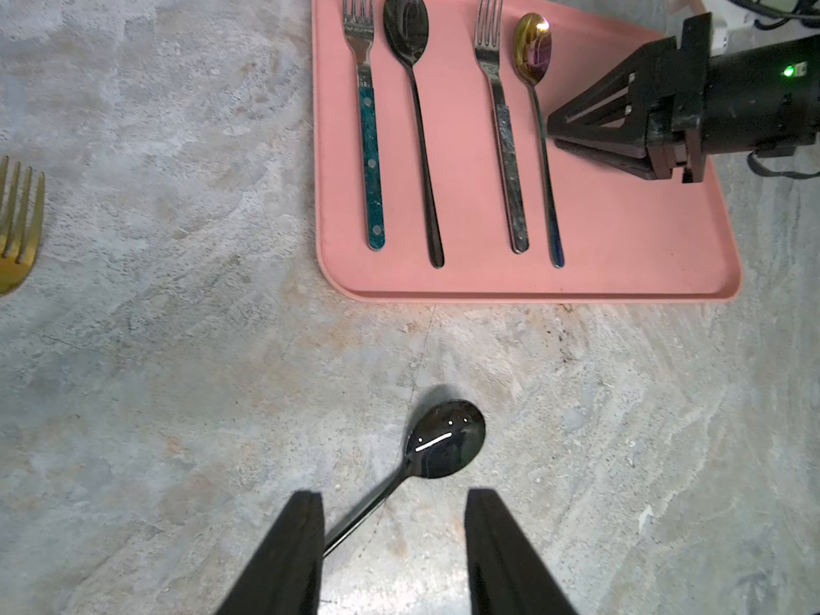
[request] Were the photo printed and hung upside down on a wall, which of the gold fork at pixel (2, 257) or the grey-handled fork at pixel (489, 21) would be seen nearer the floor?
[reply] the grey-handled fork
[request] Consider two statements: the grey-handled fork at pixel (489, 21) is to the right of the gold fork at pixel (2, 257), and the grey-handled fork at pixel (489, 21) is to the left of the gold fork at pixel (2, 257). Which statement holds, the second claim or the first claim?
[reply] the first claim
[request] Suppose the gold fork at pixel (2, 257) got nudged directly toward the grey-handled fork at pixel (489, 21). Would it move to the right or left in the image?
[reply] right
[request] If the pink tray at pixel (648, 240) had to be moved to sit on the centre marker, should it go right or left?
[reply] left
